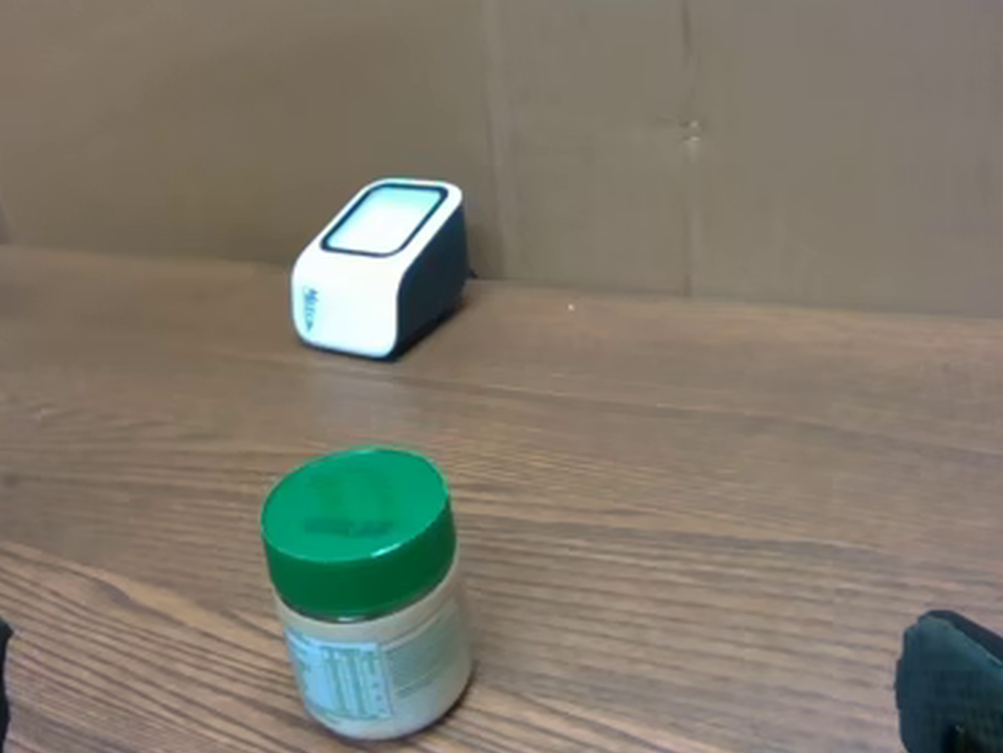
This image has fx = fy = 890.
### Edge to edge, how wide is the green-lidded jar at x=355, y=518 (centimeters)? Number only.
6.2

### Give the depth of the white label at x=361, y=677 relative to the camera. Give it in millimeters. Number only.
300

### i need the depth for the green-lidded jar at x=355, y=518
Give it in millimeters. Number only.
301

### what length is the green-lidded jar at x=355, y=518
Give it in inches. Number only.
4.0

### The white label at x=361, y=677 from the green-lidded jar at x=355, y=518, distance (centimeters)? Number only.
5.4

